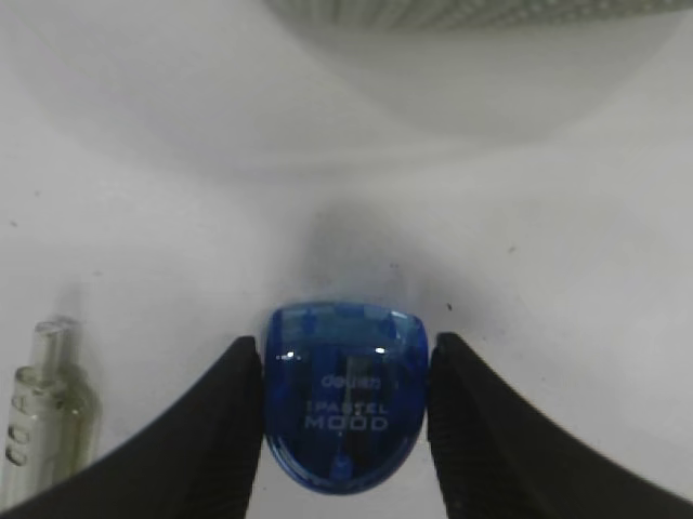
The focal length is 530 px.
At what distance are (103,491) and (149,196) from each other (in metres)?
0.070

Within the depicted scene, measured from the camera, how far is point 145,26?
117 millimetres

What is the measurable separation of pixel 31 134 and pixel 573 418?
0.143 meters

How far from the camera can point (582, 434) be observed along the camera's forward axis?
134 millimetres

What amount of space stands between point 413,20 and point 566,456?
9.4 centimetres

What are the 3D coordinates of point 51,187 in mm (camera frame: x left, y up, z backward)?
(65, 11, -118)

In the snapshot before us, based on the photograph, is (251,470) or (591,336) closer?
(251,470)

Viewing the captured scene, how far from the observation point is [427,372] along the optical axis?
0.116 m

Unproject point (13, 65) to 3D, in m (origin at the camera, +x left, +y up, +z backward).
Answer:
(0.072, 0.037, -0.115)

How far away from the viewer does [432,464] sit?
0.430 ft

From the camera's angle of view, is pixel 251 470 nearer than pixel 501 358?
Yes

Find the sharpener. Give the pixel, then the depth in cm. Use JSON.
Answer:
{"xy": [343, 394], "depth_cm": 11.1}

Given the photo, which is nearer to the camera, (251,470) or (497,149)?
(251,470)

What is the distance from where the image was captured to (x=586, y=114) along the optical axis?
0.415 feet

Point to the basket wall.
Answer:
(476, 12)

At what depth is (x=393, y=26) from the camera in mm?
121

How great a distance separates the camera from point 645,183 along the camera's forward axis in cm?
12.9

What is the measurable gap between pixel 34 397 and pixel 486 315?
0.334ft

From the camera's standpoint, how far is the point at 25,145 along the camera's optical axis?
0.383 ft
